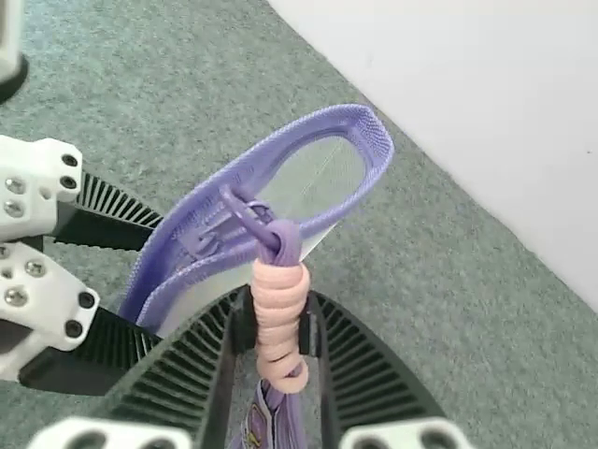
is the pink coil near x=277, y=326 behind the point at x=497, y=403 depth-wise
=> No
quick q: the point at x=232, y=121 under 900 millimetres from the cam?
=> Yes
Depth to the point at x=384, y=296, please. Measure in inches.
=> 15.8 inches
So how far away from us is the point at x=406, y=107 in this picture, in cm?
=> 50.2 centimetres
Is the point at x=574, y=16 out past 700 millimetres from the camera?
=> No
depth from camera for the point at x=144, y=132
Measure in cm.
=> 38.9 centimetres
